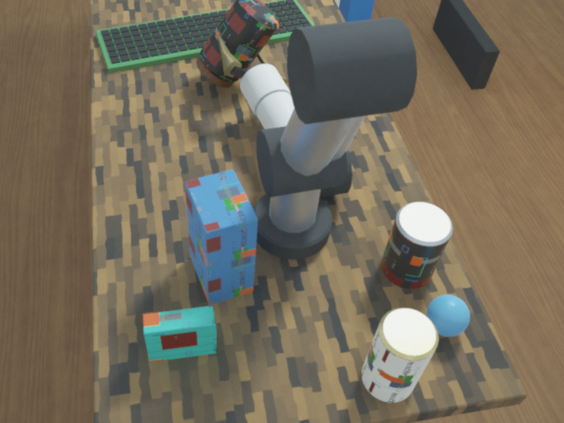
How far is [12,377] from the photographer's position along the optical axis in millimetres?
1689

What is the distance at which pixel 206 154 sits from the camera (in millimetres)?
1009

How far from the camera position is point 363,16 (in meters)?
2.768

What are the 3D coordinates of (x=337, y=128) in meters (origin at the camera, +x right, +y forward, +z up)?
(0.058, 0.633, 0.086)

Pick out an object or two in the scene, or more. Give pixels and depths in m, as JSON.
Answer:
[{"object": "box", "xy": [180, 333], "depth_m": 0.720}, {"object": "ball", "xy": [448, 315], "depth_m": 0.782}, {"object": "jar", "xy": [238, 39], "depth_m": 1.025}, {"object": "can", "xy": [415, 245], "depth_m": 0.785}]

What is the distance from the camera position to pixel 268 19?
1.025m

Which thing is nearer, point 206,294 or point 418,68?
point 206,294

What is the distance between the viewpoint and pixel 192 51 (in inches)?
45.99

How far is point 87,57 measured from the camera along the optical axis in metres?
2.665

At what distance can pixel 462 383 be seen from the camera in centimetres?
77.6

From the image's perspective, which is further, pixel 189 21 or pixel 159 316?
pixel 189 21

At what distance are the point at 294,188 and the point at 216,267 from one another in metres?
0.141

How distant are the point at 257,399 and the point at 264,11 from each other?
65.0 centimetres

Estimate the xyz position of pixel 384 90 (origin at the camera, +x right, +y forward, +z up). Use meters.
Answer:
(0.094, 0.558, 0.111)

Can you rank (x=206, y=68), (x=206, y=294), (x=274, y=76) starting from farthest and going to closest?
(x=206, y=68)
(x=274, y=76)
(x=206, y=294)

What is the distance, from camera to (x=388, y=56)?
1.796 ft

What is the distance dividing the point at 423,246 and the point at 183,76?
0.594 m

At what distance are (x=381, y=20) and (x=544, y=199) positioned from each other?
1938 mm
